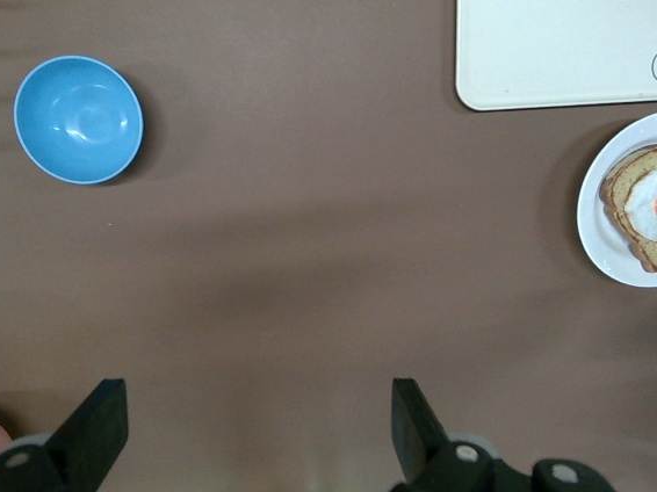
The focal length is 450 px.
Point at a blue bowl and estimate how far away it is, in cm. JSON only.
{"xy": [78, 111], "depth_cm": 51.6}
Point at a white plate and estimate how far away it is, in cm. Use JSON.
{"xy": [604, 243], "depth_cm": 57.5}
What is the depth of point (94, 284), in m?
0.57
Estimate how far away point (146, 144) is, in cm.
53.8
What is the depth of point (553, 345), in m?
0.62
